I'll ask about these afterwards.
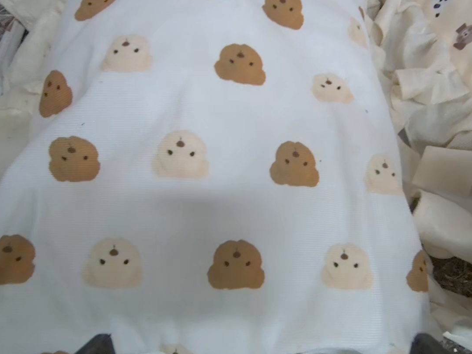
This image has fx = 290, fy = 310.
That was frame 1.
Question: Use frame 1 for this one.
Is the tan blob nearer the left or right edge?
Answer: left

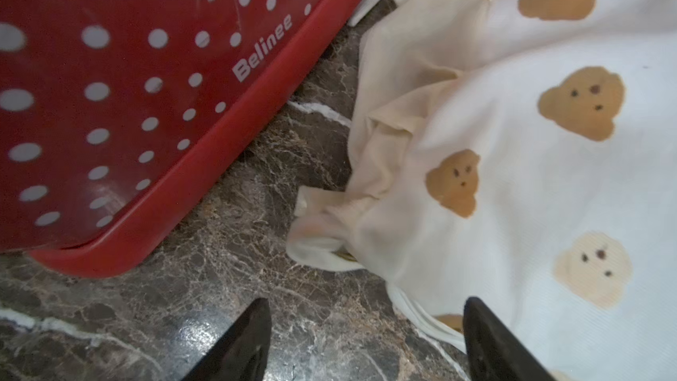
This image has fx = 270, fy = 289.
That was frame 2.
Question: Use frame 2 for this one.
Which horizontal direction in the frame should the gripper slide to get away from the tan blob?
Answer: left

